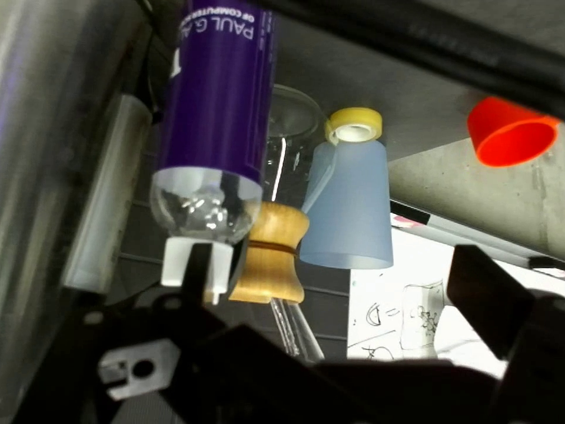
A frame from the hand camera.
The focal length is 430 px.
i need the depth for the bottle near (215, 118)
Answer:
Approx. 16.9cm.
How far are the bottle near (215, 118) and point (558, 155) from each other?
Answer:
Approx. 135.8cm.
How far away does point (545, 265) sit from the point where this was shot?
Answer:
Approx. 102.3cm.
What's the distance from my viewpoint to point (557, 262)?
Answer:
Approx. 103.7cm.
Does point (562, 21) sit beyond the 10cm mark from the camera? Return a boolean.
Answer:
True
